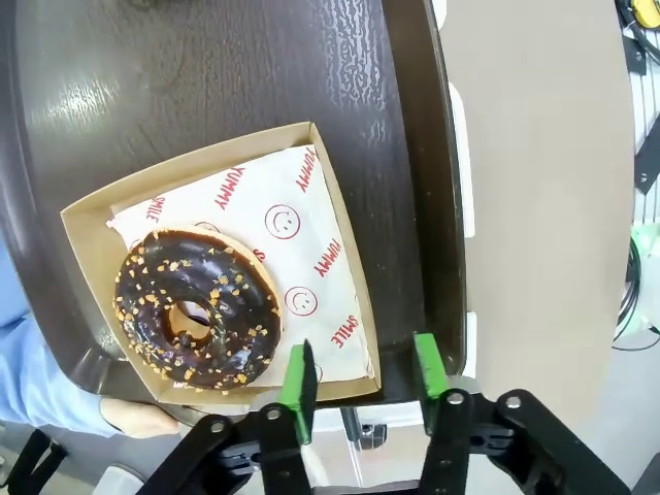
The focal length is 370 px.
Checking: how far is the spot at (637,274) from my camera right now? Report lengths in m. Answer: It's roughly 0.510 m from the lens.
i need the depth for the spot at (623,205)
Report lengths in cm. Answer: It's about 37.5 cm away.
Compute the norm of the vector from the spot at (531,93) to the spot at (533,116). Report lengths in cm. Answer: I'd say 2.6 cm.
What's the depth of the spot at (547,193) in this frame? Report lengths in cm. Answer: I'd say 38.4 cm.
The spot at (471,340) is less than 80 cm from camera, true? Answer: Yes.
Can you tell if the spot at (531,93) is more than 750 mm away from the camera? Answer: No.
